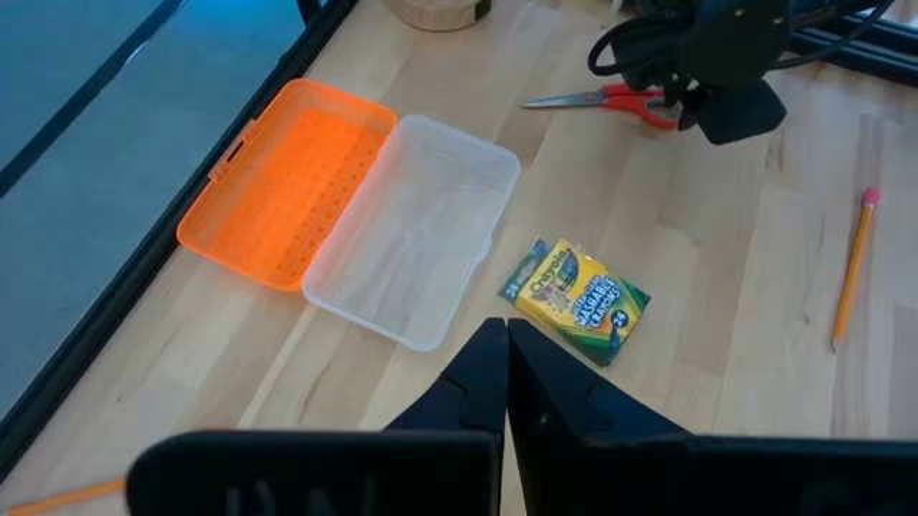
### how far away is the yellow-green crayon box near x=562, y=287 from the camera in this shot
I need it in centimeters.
41.3 cm

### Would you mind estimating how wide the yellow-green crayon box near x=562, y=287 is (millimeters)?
73 mm

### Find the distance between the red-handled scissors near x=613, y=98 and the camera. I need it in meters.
0.532 m

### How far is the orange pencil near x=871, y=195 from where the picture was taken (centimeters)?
49.0 cm

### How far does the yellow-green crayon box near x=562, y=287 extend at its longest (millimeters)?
118 mm

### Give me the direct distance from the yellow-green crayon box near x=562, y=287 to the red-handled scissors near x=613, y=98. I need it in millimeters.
256 mm

